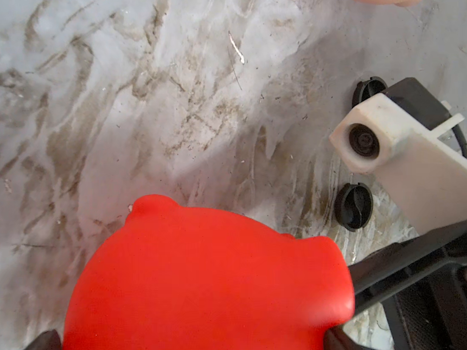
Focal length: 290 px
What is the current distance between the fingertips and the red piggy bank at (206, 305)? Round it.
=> 2 centimeters
